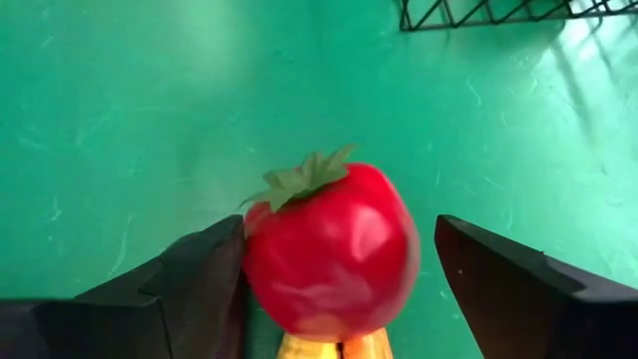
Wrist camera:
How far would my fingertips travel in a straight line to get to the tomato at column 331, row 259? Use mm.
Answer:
~15 millimetres
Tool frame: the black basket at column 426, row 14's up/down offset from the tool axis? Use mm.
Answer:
82 millimetres up
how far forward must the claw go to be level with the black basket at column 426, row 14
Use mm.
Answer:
~137 millimetres
